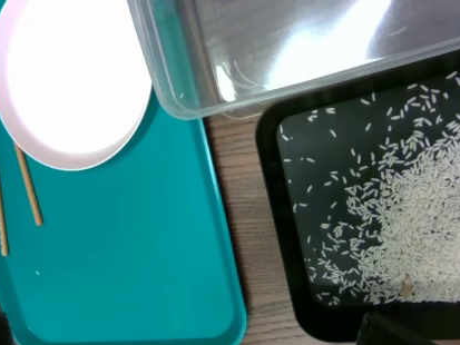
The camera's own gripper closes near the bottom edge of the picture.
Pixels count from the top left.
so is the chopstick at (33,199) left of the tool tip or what Yes.
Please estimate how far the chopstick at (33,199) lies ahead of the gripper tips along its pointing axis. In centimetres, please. 29.3 centimetres.
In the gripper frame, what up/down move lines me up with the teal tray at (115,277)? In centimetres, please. 16.5 centimetres down.
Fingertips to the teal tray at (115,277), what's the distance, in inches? 11.9 inches.
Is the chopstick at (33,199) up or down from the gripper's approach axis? Down.
